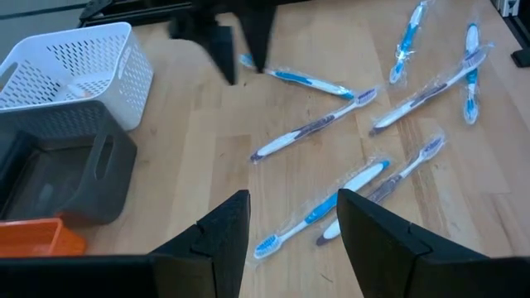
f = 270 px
For the fingertips to meet the orange bin located at column 39, row 237, what sideways, vertical and forward/back shift is required? No need to be exact. Use a full sentence. Answer: The three-part move needed to put the fingertips on the orange bin located at column 39, row 237 is 273 millimetres to the left, 141 millimetres down and 155 millimetres forward.
How far away does the black bin located at column 69, row 149 sit from the point where this was shot? No need to be exact. Use a full sentence. Answer: The camera sees the black bin located at column 69, row 149 at a depth of 400 millimetres.
If the gripper moves 100 millimetres in the direction it points, is it still short of the blue toothbrush located at column 325, row 86, or not? Answer: Yes.
